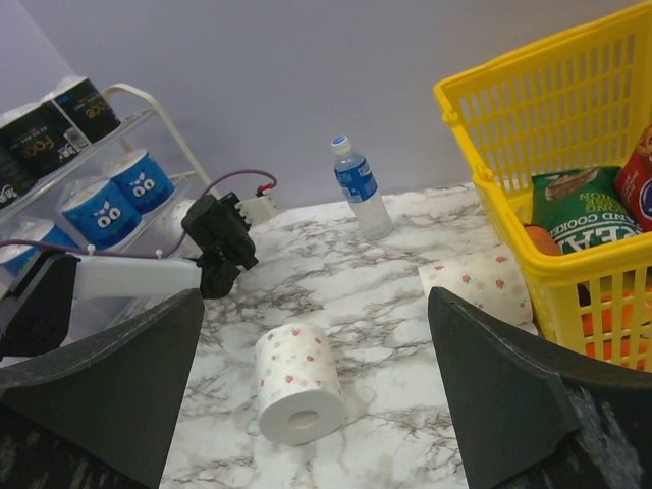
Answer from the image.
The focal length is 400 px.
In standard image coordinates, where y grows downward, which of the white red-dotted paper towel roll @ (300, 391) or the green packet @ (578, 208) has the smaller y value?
the green packet

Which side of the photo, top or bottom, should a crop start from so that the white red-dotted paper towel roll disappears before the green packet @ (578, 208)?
bottom

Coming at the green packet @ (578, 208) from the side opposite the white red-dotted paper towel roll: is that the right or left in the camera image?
right

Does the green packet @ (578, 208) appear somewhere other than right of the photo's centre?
no

